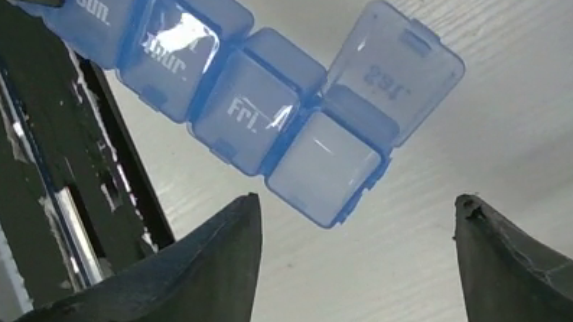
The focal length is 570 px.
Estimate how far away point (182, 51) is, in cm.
16.4
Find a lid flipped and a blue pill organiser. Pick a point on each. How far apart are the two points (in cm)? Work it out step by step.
Lid flipped: at (391, 74), depth ≈ 15.8 cm
Blue pill organiser: at (305, 126), depth ≈ 16.1 cm
Difference across the image ≈ 2.8 cm
Depth difference = 16.1 − 15.8 = 0.3 cm
Straight-line distance = √(difference across the image² + depth difference²) = √(2.8² + 0.3²) = 2.8 cm
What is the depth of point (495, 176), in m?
0.256
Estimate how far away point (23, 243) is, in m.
0.371
